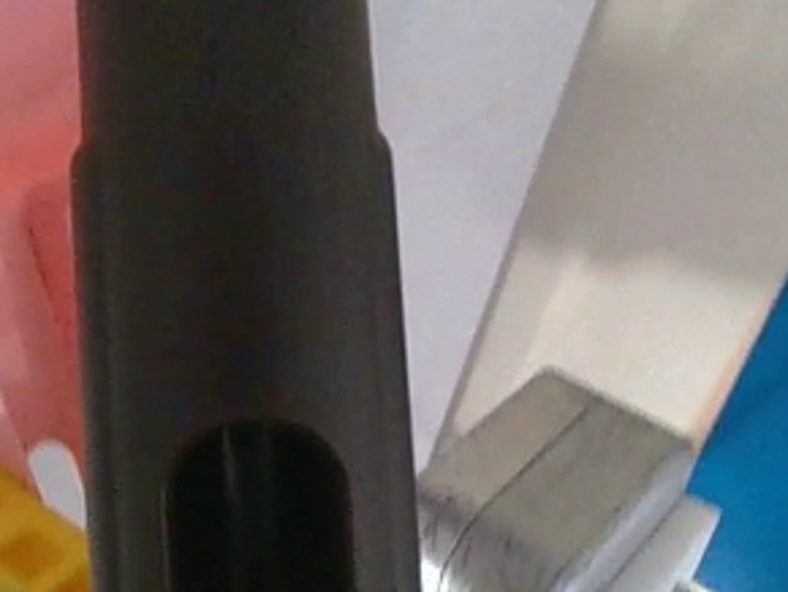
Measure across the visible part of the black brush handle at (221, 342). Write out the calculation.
Real size ~ 2.3 cm
Opposite edges: (82, 349), (402, 335)
Size in the image = sqrt((402 - 82)**2 + (349 - 335)**2) = 320 px
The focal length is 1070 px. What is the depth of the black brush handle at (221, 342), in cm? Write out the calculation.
Depth = focal length * real size / size in the image = 1070 * 2.3 / 320 = 7.7 cm
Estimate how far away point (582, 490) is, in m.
0.128
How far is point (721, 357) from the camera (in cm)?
57.4
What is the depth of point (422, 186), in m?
0.420
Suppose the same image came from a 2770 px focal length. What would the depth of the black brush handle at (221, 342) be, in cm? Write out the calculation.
Depth = focal length * real size / size in the image = 2770 * 2.3 / 320 = 19.9 cm
